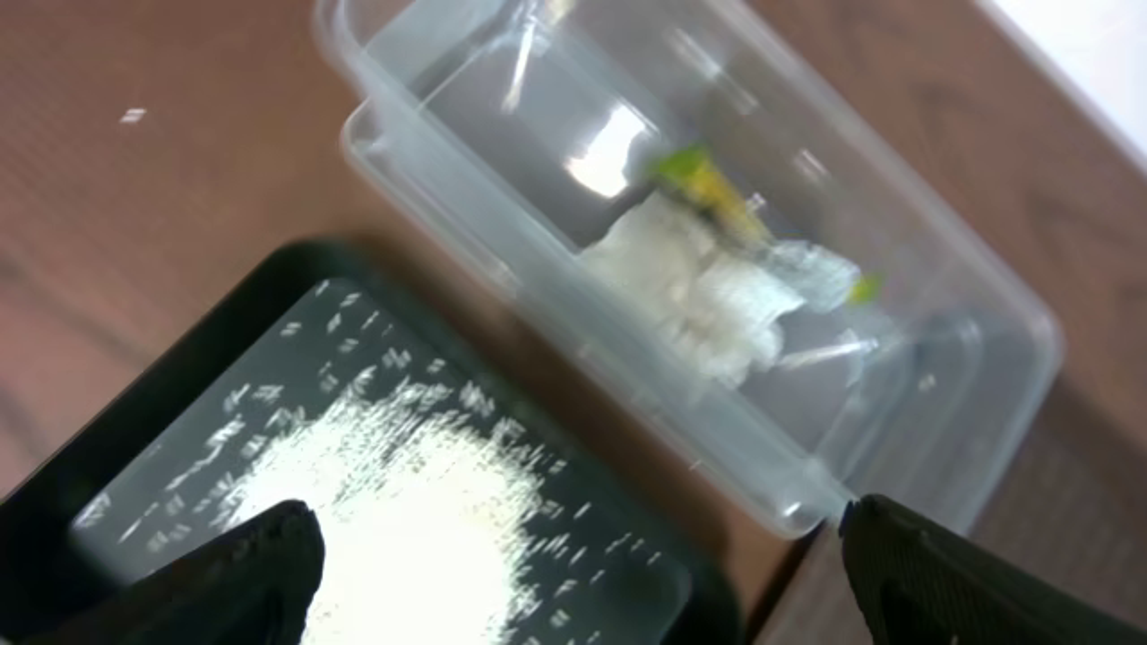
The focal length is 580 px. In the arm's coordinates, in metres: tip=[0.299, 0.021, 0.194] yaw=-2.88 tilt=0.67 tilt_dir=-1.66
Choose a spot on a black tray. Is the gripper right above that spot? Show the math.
Black tray: pixel (54, 583)
Where the gripper would land: (467, 458)
Gap right in the image ≈ -0.167 m
Gap up in the image ≈ -0.051 m
Image right, in the arm's axes = (cos(yaw), sin(yaw)) = (cos(-2.88), sin(-2.88)) = (-0.966, -0.259)
Image up, in the arm's axes = (-sin(yaw), cos(yaw)) = (0.259, -0.966)
Move = gap right · image right + gap up · image up = -0.167 · (-0.966, -0.259) + (-0.051) · (0.259, -0.966) = (0.148, 0.093) m
Target = tip + move = (0.299, 0.021) + (0.148, 0.093) = (0.447, 0.114) m
Length of the move = √(0.148² + 0.093²) = 0.175 m
Lined up (within 0.02 m)? 0.175 ≥ 0.02, so no
